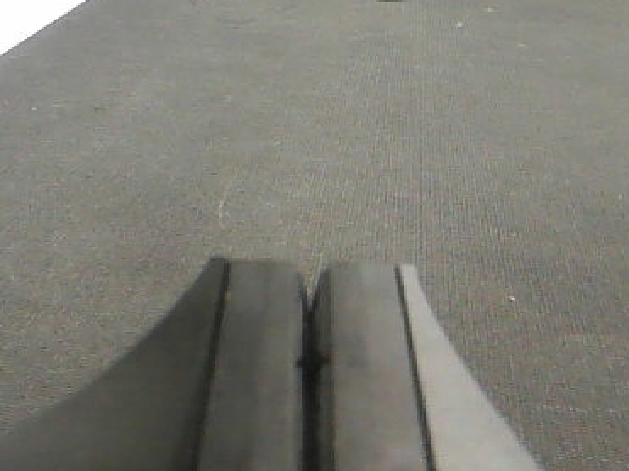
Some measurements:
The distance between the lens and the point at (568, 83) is 64 centimeters.
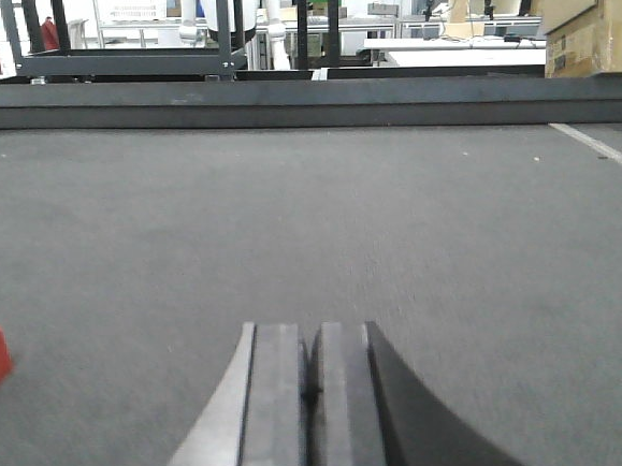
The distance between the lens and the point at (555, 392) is 33 centimeters.
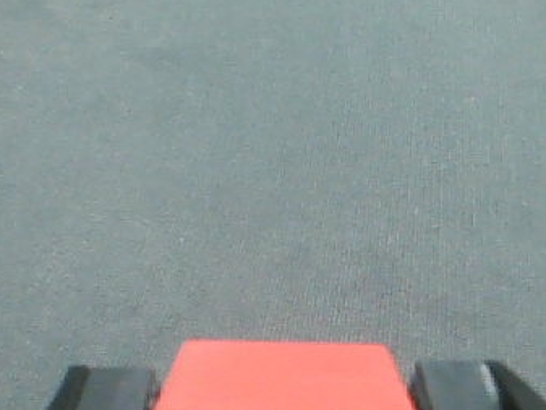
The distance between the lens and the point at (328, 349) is 12 centimeters.
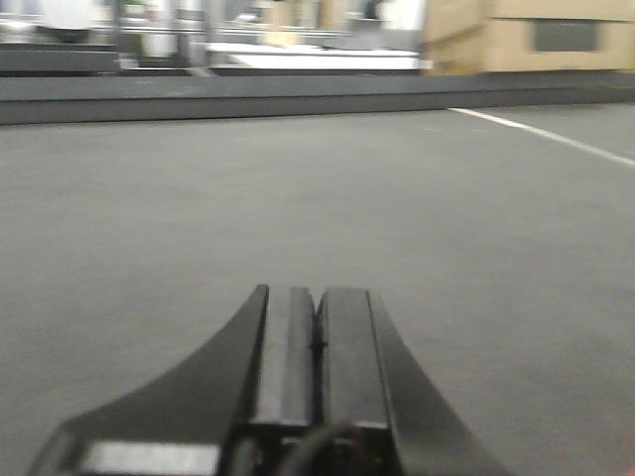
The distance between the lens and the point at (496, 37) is 112 centimeters.
